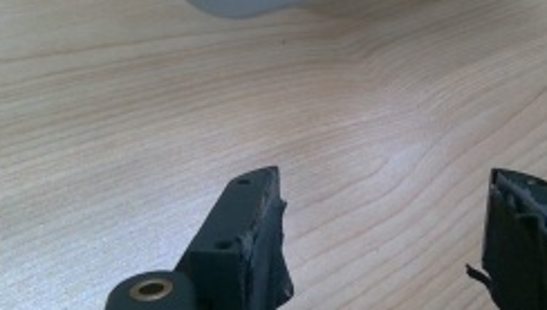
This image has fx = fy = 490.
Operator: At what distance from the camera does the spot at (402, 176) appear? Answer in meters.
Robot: 0.200 m
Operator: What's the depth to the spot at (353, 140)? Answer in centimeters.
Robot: 20.2 cm
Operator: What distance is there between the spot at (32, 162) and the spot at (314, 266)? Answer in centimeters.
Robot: 9.8 cm
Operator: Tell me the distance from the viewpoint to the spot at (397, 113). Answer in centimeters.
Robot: 21.6 cm
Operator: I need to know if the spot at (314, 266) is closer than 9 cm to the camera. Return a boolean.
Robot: false
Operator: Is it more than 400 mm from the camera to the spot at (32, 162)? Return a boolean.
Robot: false
